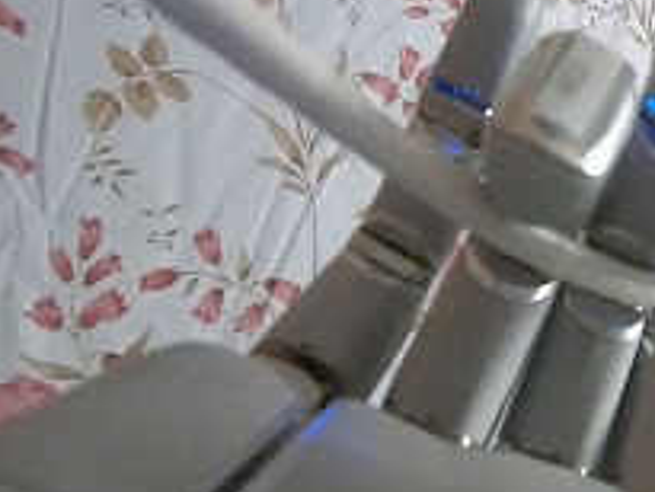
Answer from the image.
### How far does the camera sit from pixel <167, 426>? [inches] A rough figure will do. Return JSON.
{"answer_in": 3}

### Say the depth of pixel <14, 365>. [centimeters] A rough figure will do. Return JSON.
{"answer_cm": 50}

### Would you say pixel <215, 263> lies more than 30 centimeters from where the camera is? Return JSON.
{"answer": true}

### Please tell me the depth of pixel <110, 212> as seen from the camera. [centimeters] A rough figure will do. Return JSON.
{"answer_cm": 52}

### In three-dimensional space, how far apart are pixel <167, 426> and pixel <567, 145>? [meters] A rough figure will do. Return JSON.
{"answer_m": 0.06}

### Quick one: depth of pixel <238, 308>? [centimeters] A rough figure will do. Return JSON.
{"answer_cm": 53}

